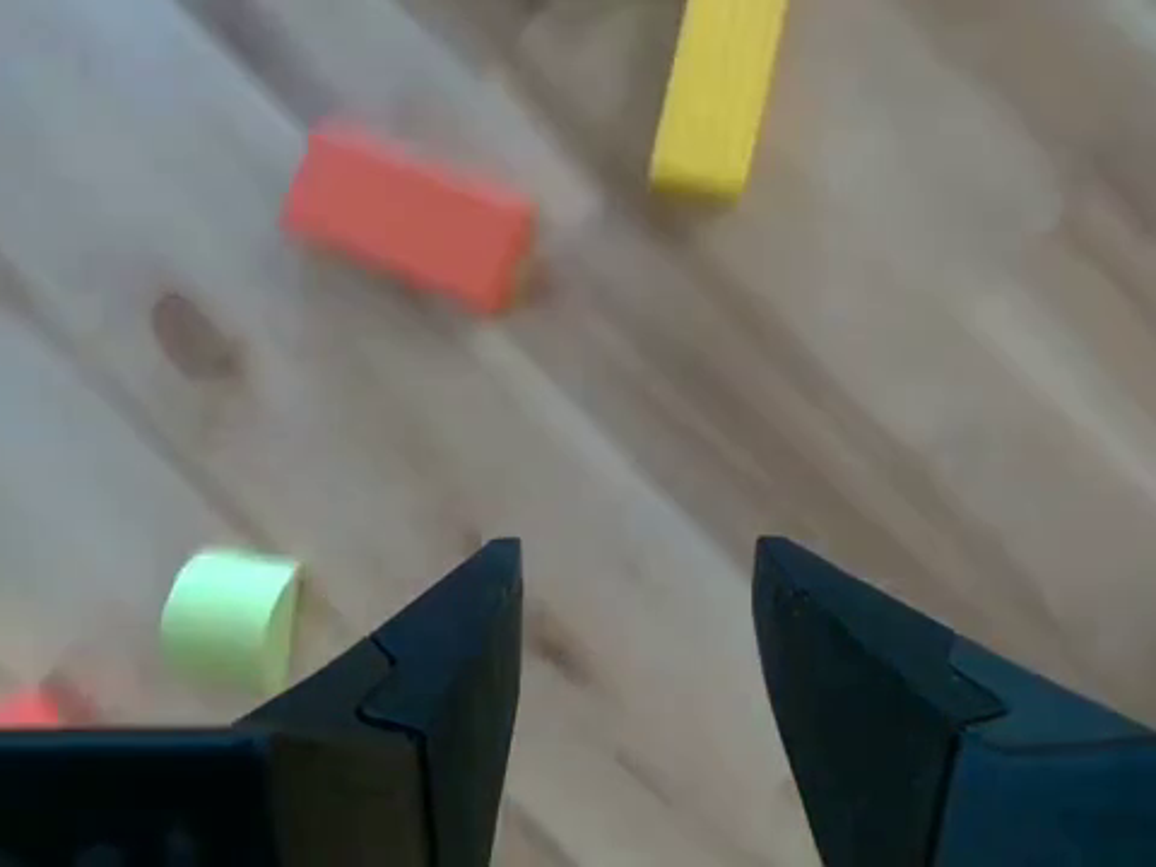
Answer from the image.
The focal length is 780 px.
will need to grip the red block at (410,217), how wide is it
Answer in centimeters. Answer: 3.2
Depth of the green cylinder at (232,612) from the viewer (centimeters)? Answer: 20.7
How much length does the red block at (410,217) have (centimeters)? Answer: 6.3
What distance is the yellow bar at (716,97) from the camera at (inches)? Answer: 7.6
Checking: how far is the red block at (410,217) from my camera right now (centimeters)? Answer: 20.1
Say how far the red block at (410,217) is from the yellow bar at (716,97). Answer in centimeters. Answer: 8.3
